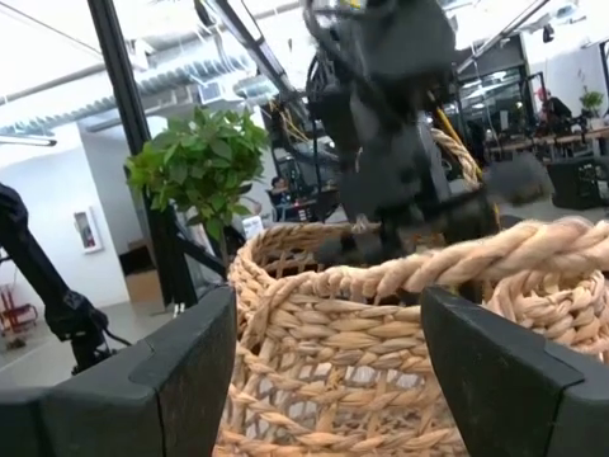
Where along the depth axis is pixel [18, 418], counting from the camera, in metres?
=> The camera is 0.035 m from pixel [18, 418].
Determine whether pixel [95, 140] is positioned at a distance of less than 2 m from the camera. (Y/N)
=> N.
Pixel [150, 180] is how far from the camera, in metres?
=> About 0.639 m from the camera.
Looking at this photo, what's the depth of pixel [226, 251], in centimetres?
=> That's 68.5 cm.
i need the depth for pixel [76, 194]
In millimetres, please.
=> Close to 5183 mm.
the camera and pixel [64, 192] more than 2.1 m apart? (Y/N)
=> Y.
